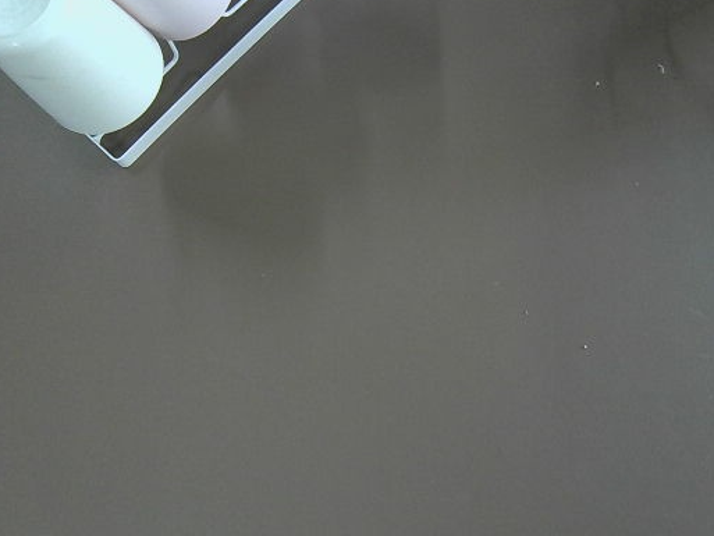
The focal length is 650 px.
distance camera the bench near 425,373
1. 57.7 inches
2. 30.8 inches
3. 8.8 inches
4. 16.5 inches
4
Estimate depth: pixel 184,131.
1. 6.3 inches
2. 9.1 inches
3. 12.9 inches
4. 18.4 inches
4
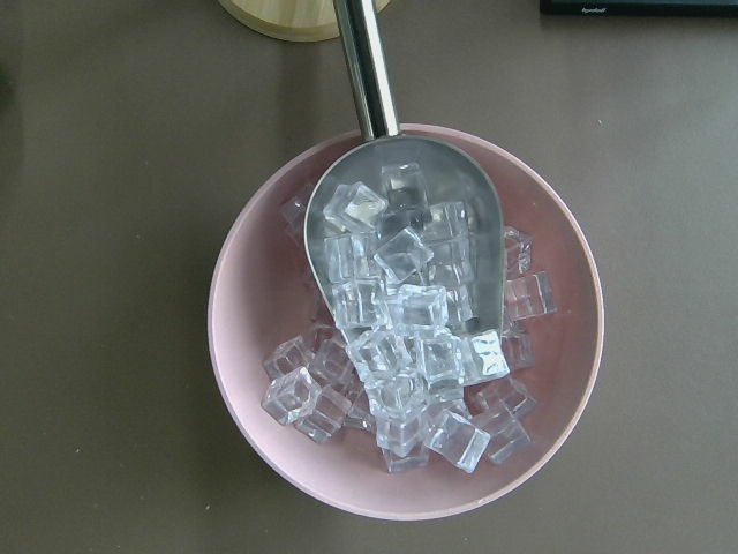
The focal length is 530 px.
distance camera pixel 55,200
1. 26.1 inches
2. 14.4 inches
3. 8.0 inches
4. 4.4 inches
2
Estimate depth: the pink ice bowl near 248,335.
1. 23.1 inches
2. 11.9 inches
3. 45.0 inches
4. 6.1 inches
2
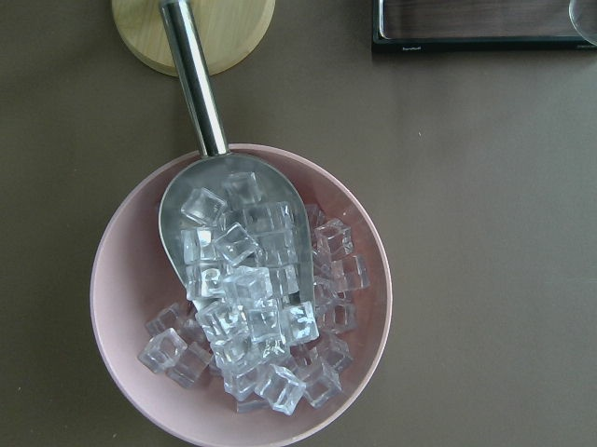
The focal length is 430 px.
distance camera the pink ice bowl near 105,308
1. 11.6 inches
2. 22.6 inches
3. 3.1 inches
4. 6.0 inches
1
Estimate depth: pixel 109,305.
1. 6.1 inches
2. 22.5 inches
3. 3.2 inches
4. 11.7 inches
4
